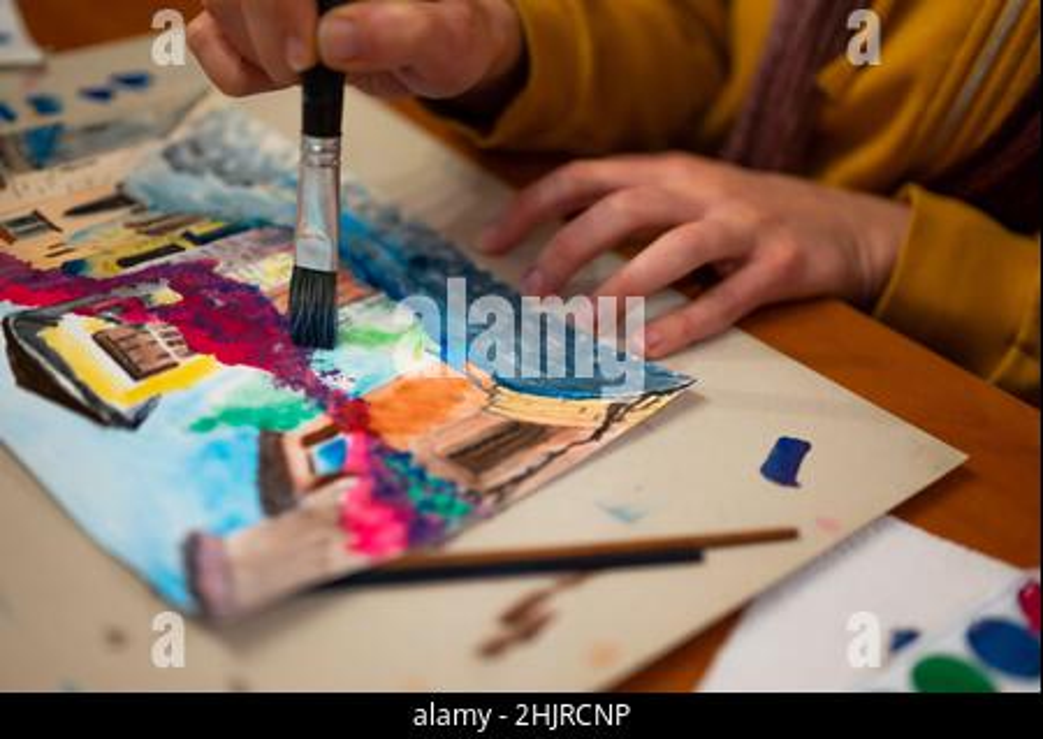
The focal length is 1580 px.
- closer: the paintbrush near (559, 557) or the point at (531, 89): paintbrush near (559, 557)
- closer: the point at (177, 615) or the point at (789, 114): point at (177, 615)
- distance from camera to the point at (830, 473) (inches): 23
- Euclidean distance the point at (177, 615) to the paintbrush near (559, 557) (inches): 5
